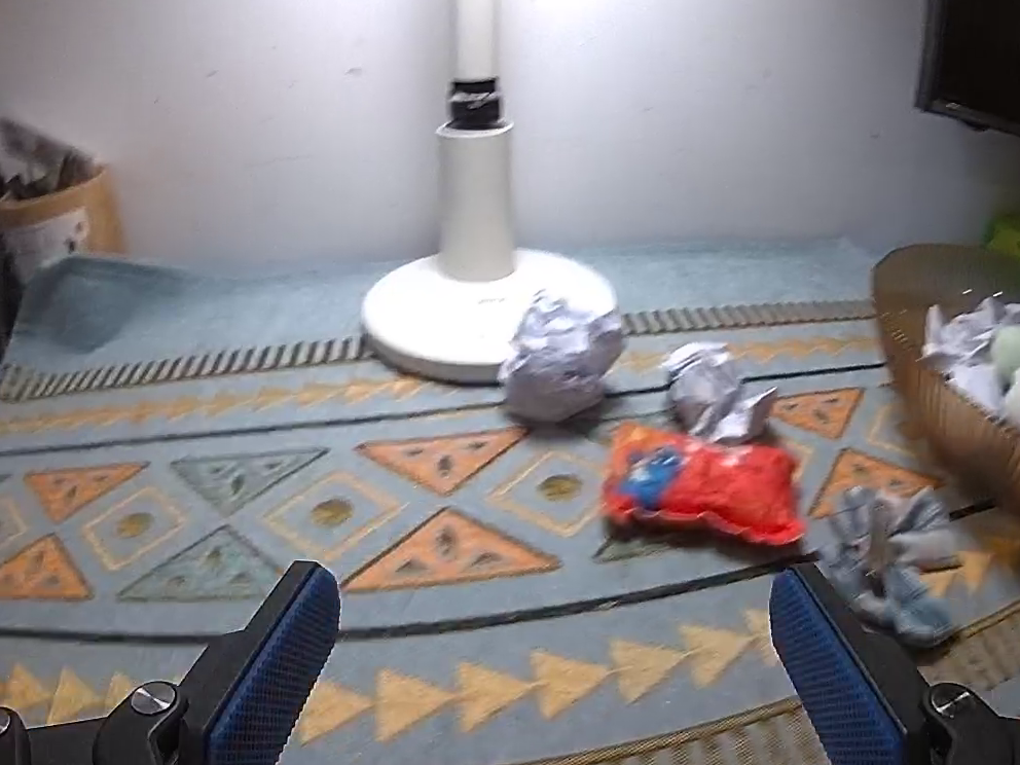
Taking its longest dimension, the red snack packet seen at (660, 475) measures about 0.08 m.
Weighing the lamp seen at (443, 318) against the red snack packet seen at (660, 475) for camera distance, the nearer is the red snack packet.
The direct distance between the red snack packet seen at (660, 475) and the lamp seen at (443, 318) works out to 0.17 m.
